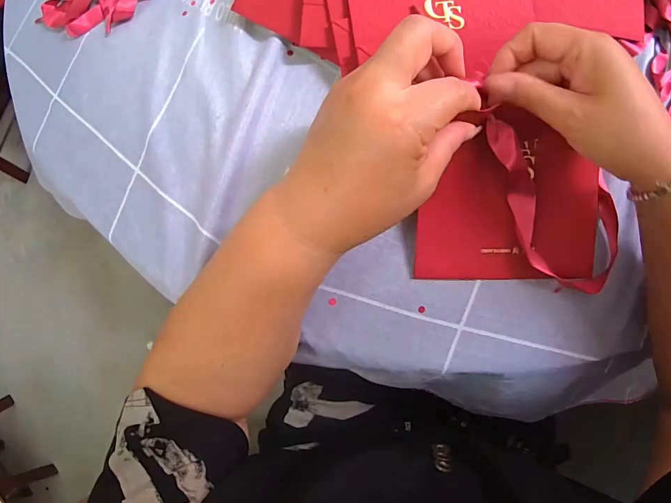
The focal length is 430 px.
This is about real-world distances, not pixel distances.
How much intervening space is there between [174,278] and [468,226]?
232mm

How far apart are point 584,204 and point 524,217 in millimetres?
55

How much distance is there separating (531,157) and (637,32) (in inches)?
6.96

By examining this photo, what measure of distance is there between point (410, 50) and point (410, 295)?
17.8 centimetres

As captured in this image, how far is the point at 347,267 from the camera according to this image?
314 mm

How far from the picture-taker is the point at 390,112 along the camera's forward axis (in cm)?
18.7

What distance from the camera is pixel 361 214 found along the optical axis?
213 mm

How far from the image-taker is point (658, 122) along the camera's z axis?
0.580 ft

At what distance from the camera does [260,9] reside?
1.020 ft

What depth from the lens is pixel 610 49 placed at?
0.179 metres

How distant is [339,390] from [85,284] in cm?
114.6

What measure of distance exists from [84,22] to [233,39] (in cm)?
19.2

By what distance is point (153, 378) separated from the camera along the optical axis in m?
0.283

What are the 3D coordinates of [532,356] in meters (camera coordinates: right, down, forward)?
(0.148, 0.083, 0.298)

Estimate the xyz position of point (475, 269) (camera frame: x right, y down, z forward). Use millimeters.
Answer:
(101, 14, 303)

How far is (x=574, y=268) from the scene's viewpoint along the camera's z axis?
0.294 meters

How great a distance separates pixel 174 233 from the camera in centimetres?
33.3

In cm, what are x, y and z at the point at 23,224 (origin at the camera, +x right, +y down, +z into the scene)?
(-124.7, -7.5, 138.9)
